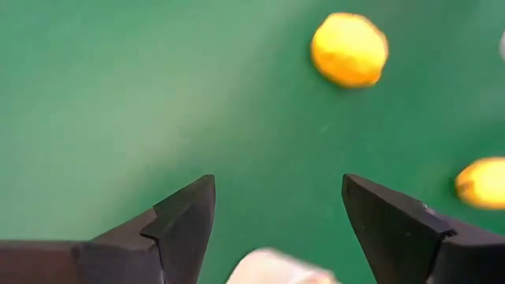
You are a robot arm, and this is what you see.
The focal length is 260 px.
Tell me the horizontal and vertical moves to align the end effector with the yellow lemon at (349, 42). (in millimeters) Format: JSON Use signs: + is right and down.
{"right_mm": 66, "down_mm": -63}
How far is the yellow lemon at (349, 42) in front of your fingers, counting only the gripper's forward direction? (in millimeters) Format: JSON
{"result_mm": 126}
